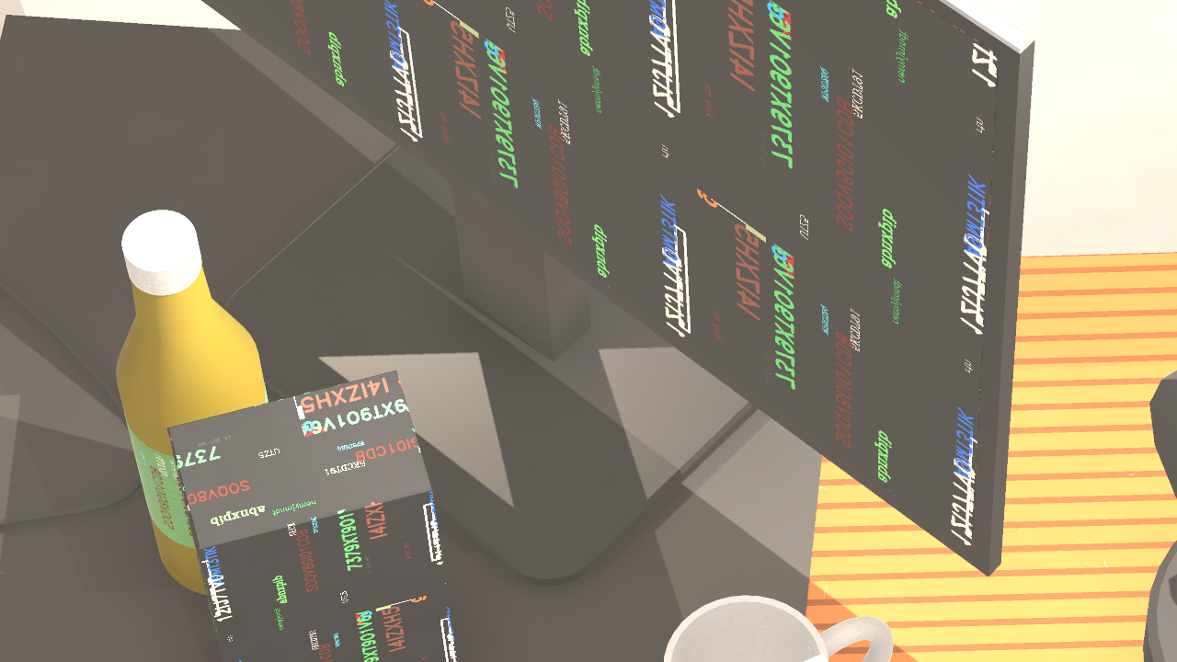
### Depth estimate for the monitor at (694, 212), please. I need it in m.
1.74 m

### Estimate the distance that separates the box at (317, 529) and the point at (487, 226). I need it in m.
0.22 m

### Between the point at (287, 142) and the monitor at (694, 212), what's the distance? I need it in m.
0.37 m

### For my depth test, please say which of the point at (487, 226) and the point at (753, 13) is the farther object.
The point at (487, 226)

